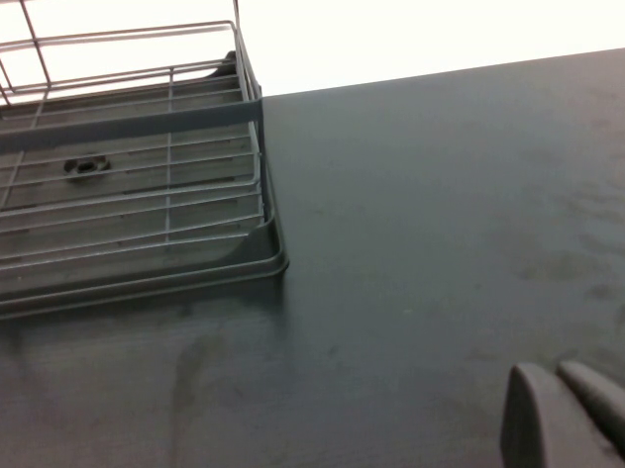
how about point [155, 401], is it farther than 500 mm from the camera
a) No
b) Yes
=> a)
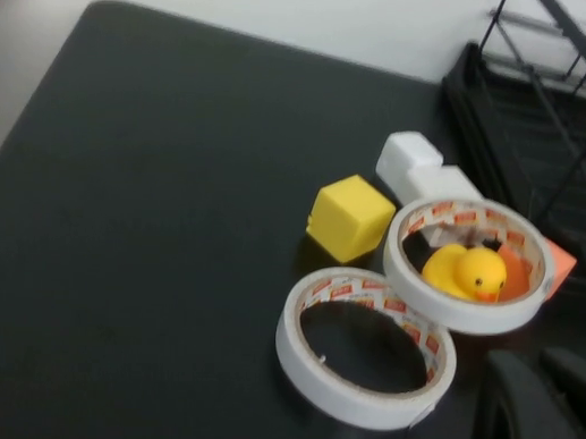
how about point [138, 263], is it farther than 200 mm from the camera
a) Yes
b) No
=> a)
